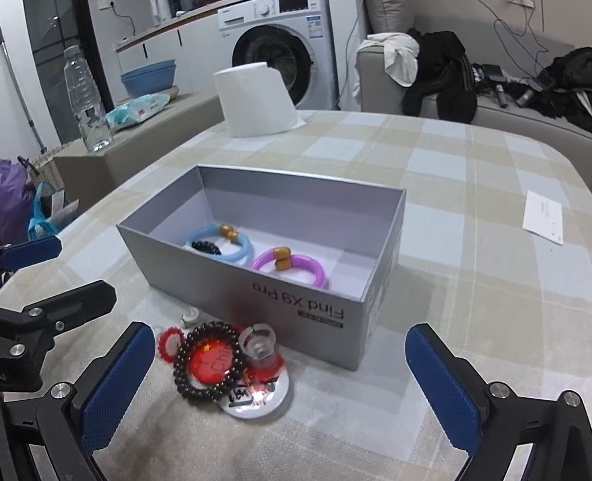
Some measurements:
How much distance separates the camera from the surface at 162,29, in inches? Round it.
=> I'd estimate 58 inches.
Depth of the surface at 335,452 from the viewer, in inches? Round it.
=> Looks like 5 inches.
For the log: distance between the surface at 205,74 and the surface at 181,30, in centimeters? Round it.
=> Estimated: 36 centimeters.
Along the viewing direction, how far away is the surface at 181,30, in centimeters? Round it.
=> About 143 centimeters.
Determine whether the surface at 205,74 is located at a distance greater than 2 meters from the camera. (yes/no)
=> No
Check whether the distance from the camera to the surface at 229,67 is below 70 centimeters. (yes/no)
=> No
